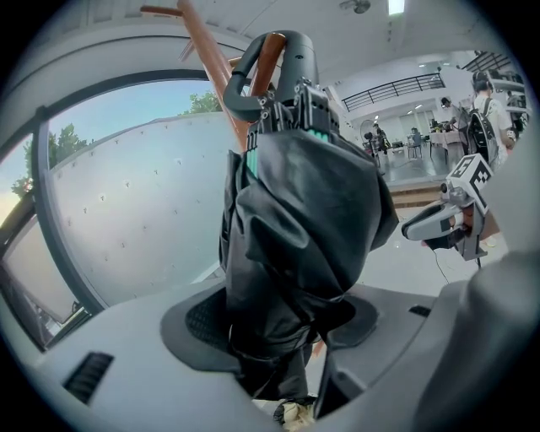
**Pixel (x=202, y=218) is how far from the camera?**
87.6 centimetres.

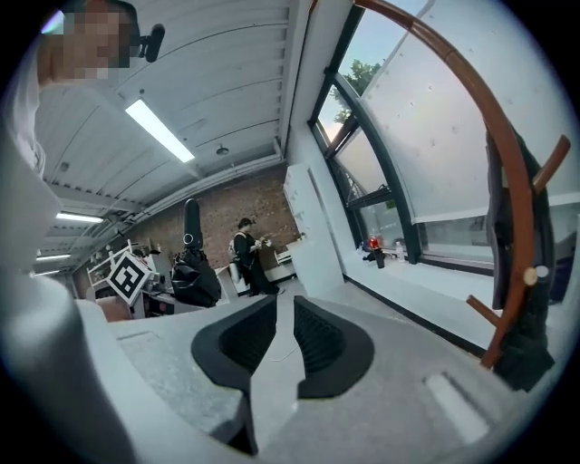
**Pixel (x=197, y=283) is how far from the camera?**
17.8 centimetres.

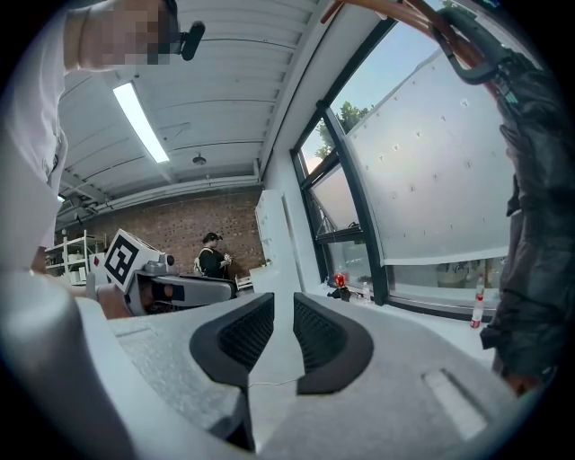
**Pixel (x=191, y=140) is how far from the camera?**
166.3 centimetres.

